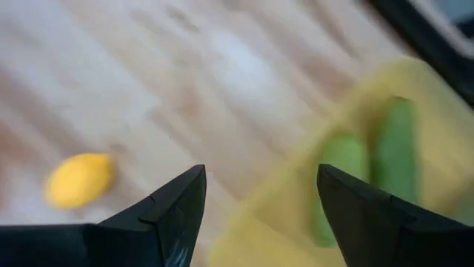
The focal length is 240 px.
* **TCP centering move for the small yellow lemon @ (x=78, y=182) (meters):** left: 0.173, down: 0.072
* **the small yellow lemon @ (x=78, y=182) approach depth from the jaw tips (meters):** 0.110
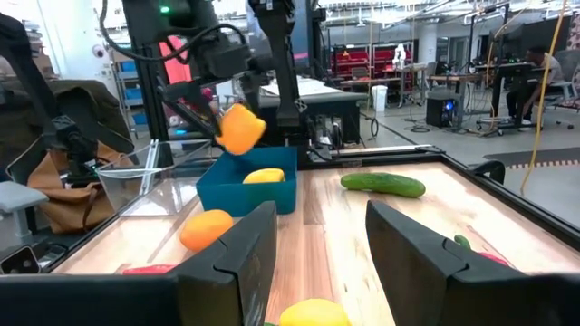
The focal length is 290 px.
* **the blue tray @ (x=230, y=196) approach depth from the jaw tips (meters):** 0.378
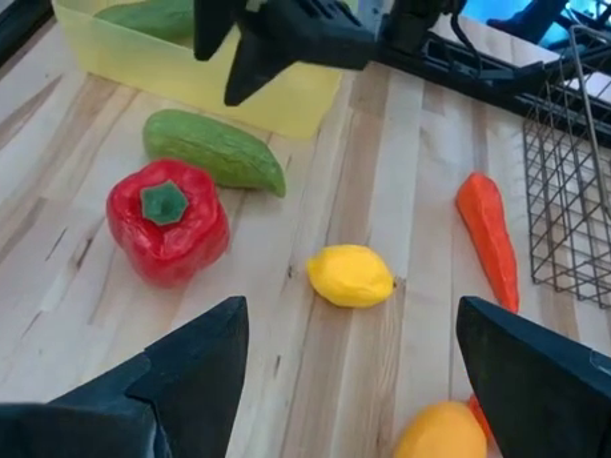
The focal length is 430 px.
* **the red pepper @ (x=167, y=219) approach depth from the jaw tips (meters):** 0.163
